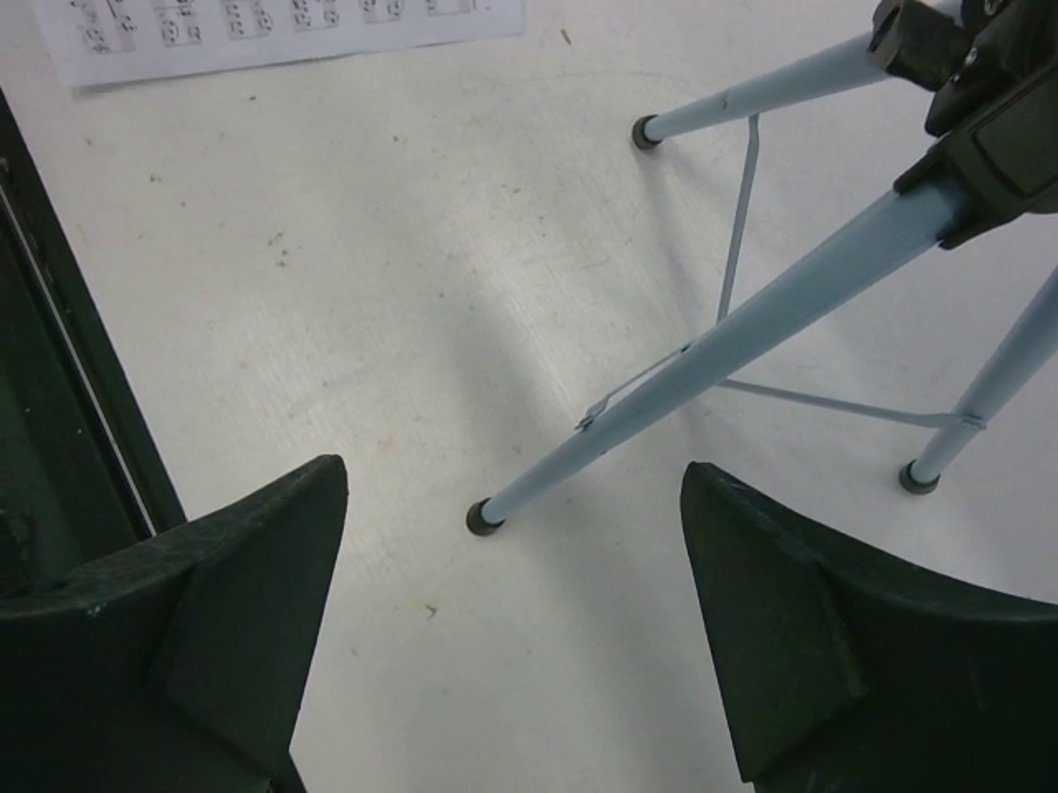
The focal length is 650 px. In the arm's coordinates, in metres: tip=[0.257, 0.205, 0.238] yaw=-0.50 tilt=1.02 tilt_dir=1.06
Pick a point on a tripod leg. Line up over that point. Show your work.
Tripod leg: at (1030, 342)
Going straight down, the gripper lands at: (511, 485)
Offset right in the image ≈ 0.154 m
Offset up in the image ≈ 0.041 m
Image right, in the arm's axes = (cos(yaw), sin(yaw)) = (cos(-0.50), sin(-0.50)) = (0.878, -0.479)
Image up, in the arm's axes = (-sin(yaw), cos(yaw)) = (0.479, 0.878)
Move = offset right · image right + offset up · image up = 0.154 · (0.878, -0.479) + 0.041 · (0.479, 0.878) = (0.155, -0.038) m
Target = tip + move = (0.257, 0.205) + (0.155, -0.038) = (0.412, 0.167) m
Distance to move = √(0.155² + (-0.038)²) = 0.160 m
Lined up to begin with (within 0.02 m)? 0.160 ≥ 0.02, so no
